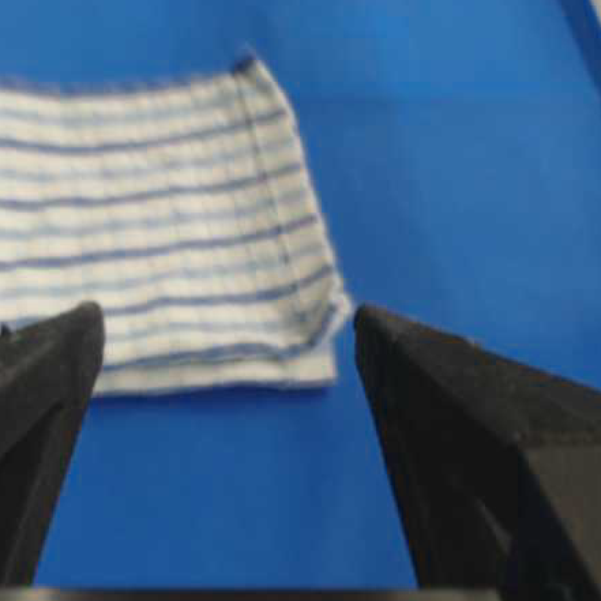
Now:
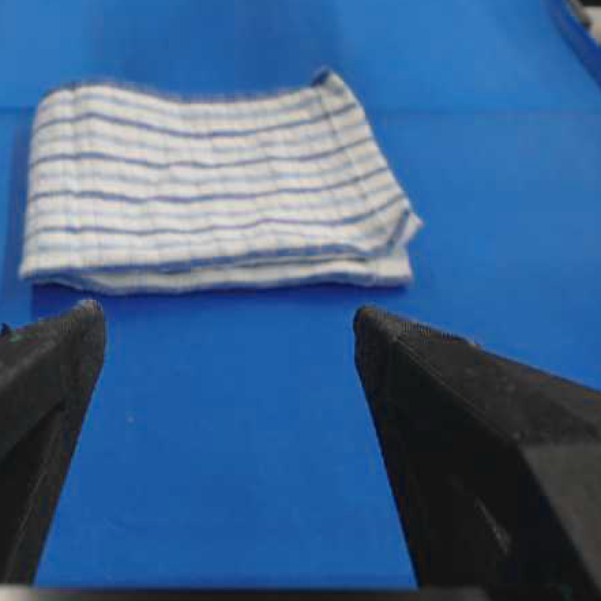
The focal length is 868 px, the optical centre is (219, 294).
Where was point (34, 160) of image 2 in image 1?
out of view
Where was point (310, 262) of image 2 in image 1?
[213, 363]
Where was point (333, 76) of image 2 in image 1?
[258, 65]
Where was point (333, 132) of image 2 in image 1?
[255, 150]
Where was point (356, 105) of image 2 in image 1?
[286, 111]
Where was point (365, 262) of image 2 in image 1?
[280, 362]
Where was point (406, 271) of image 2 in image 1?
[329, 372]
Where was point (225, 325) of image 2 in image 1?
[105, 453]
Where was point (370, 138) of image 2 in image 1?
[299, 165]
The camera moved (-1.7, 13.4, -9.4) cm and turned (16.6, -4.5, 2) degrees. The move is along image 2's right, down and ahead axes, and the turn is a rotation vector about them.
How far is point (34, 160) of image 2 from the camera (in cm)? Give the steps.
Same point in image 1: out of view, so can't triangulate
Depth: about 43.3 cm
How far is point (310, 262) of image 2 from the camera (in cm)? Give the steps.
Same point in image 1: (213, 363)
Lens distortion: small
With the camera's turn undone = (213, 363) rotated by (-16.6, 4.5, -2) degrees = (291, 629)
Shift in y = 629 - 262 = 367 px
Pixels from centre = 629 - 294 = 335 px
Depth = (focal length * move down - pixels from centre * move ahead) / shift = (868 * 13.4 - 335 * (-9.4)) / 367 = (11631.2 - (-3149)) / 367 = 14780.2 / 367 = 40.3 cm
